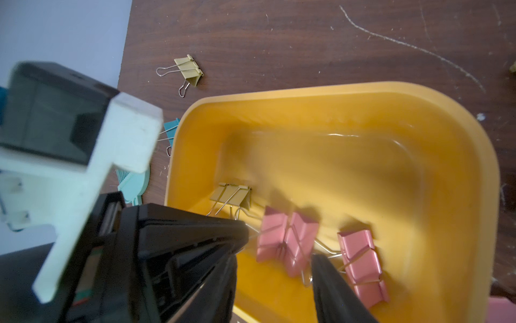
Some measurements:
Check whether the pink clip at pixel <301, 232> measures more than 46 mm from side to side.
no
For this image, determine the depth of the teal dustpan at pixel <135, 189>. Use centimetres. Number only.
36.6
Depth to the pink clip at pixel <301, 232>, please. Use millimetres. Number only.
171
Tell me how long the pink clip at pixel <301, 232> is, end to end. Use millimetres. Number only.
57
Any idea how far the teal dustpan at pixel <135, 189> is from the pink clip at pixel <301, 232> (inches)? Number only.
14.0
